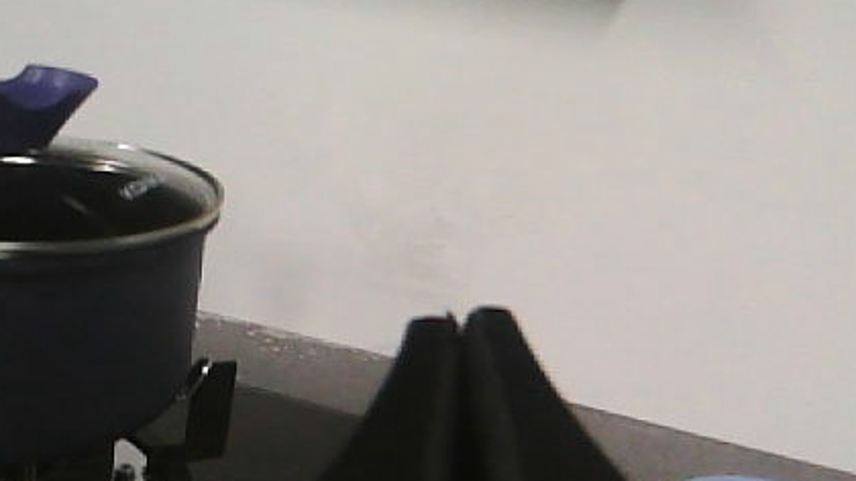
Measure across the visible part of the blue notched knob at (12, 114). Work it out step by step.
Physical span ≈ 3.2 cm
Endpoints: (12, 152), (14, 76)
Span in pixels = √((14 - 12)² + (152 - 76)²) = 76 px
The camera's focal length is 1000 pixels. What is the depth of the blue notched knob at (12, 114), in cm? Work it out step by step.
Distance = focal length × physical span / span in pixels = 1000 × 3.2 / 76 = 42.1 cm
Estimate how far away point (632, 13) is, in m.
0.605
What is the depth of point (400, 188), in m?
0.656
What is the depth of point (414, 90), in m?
0.645
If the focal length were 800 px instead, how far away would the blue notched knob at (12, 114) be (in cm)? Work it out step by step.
Distance = focal length × physical span / span in pixels = 800 × 3.2 / 76 = 33.7 cm
